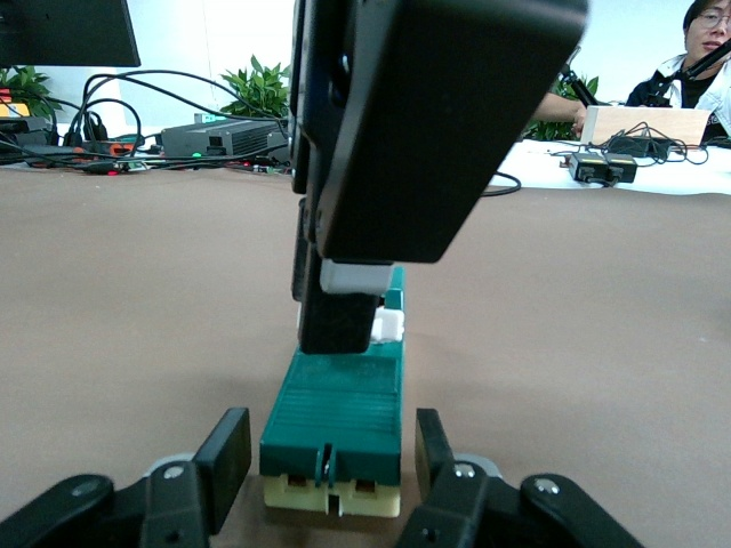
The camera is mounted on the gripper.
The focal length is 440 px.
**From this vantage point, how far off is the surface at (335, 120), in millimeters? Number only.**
109

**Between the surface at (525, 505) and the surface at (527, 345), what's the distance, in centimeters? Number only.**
14.8

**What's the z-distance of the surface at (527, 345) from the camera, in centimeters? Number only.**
24.1

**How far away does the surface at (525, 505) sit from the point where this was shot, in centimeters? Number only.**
10.3

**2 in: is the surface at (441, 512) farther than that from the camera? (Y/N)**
Y.

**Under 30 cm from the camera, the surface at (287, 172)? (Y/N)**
N.

